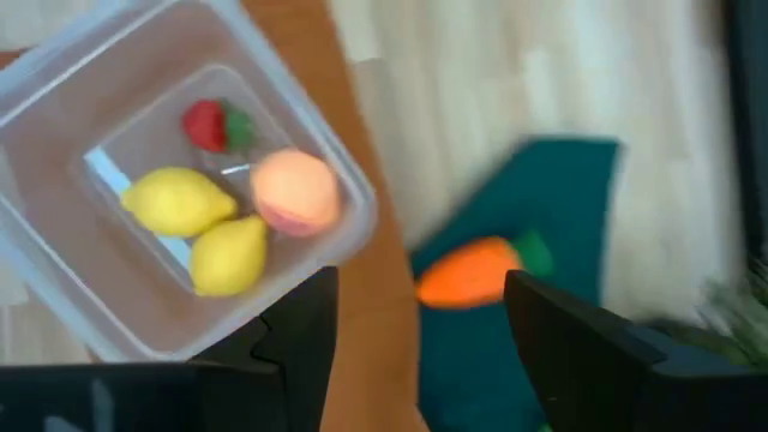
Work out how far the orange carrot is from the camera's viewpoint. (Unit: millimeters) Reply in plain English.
By my estimate, the orange carrot is 255 mm from the camera.

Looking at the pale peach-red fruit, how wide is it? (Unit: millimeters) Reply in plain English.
Width-wise, the pale peach-red fruit comes in at 50 mm.

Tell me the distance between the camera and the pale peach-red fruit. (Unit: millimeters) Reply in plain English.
The estimated depth of the pale peach-red fruit from the camera is 226 mm.

